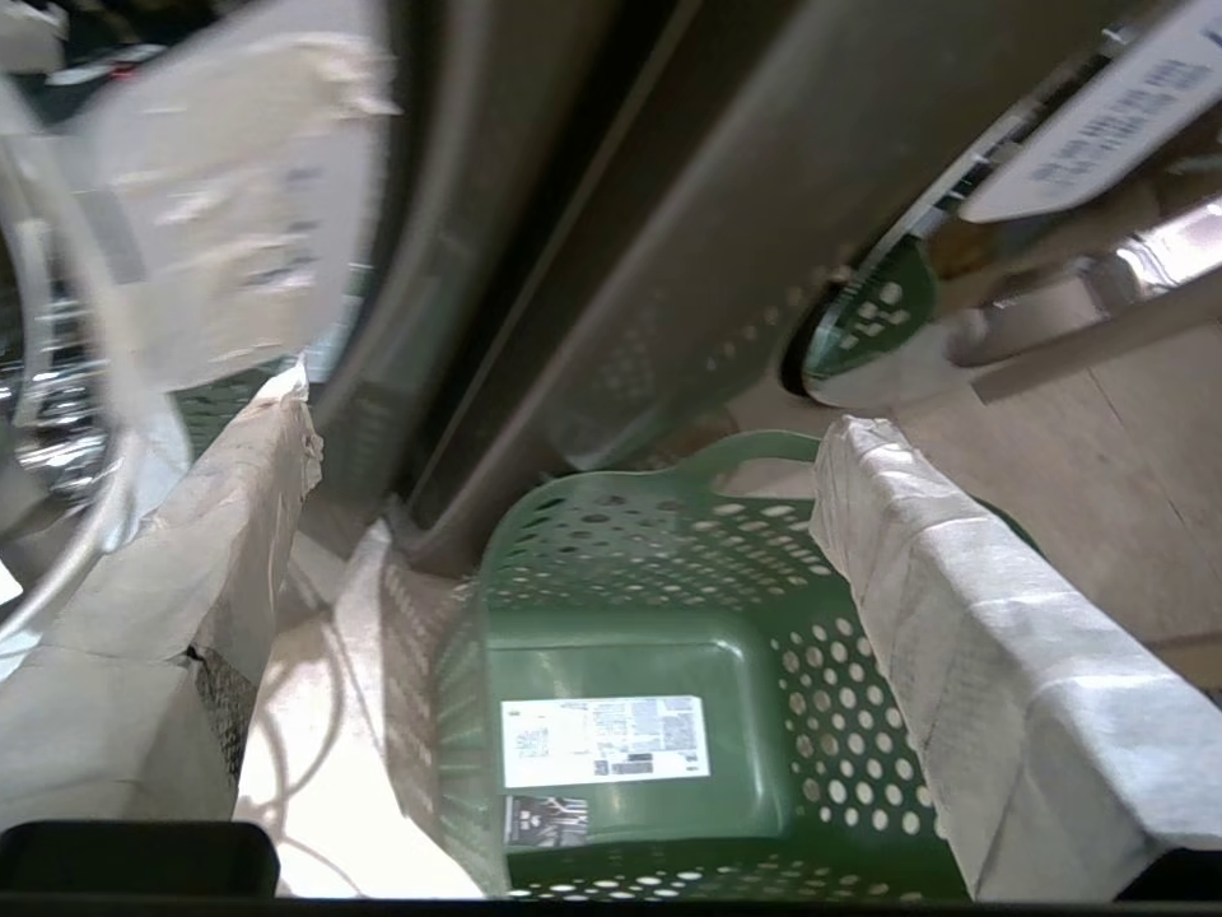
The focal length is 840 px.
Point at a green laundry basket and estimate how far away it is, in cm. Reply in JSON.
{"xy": [660, 590], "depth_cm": 70.8}
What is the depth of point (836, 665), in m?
0.670
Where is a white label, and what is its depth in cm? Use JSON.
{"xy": [609, 740], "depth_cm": 74.1}
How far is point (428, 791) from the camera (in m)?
0.686
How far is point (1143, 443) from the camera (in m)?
1.070
